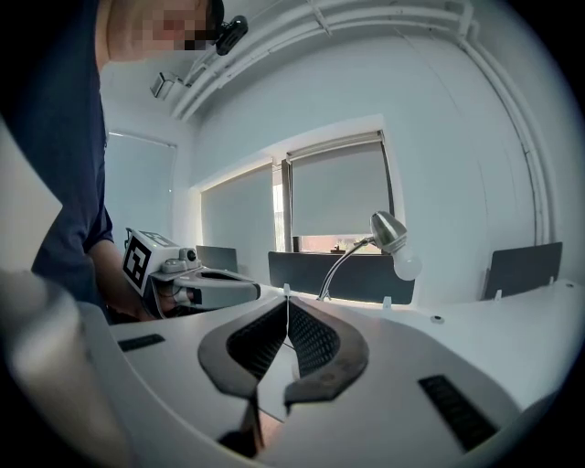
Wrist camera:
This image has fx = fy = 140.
How far does the camera sit from the point at [363, 172]?
1. 0.413m
2. 0.206m
3. 0.830m
Answer:
3.
Could you estimate how far the point at [248, 269] is from the camera?
1. 2.740m
2. 1.893m
3. 0.904m
4. 1.308m
Answer:
4.
how far away is the point at [220, 277] from the point at [188, 290]
1. 0.036m
2. 0.071m
Answer:
2.
What's the range from the camera to the point at [195, 243]?
1. 2.457m
2. 1.700m
3. 3.553m
4. 5.137m
Answer:
2.
